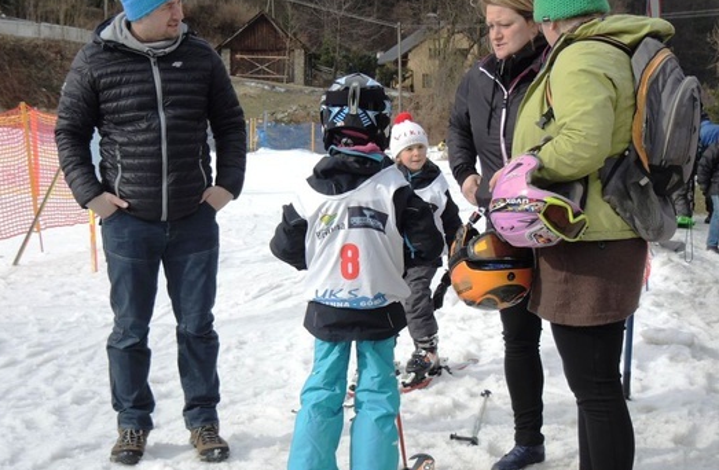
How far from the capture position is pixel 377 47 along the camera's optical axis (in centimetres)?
6640

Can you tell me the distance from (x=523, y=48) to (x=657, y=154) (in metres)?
1.13

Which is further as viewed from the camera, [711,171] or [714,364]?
[711,171]

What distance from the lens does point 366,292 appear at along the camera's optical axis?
3351 millimetres

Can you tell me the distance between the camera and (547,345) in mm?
5924

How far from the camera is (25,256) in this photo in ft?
33.3

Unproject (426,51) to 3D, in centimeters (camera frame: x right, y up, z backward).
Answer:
(474, 1284, -5812)

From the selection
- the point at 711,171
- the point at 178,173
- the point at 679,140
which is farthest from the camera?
the point at 711,171

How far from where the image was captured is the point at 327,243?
3.39 metres

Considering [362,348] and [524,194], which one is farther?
[362,348]

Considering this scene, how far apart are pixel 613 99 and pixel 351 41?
206ft

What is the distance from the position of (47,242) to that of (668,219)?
385 inches

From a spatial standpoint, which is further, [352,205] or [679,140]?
[352,205]

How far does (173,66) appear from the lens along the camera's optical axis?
4.05m

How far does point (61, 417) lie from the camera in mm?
4757

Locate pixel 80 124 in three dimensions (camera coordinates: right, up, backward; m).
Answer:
(-1.33, 0.53, -4.05)

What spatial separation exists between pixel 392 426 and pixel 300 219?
928 mm

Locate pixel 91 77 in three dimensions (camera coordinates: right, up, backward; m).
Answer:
(-1.26, 0.74, -3.97)

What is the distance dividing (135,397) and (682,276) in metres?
6.21

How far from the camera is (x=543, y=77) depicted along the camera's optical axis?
299 cm

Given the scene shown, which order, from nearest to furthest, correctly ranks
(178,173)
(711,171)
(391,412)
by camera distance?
(391,412), (178,173), (711,171)

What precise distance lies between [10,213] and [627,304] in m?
10.3

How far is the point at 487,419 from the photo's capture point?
4572 mm
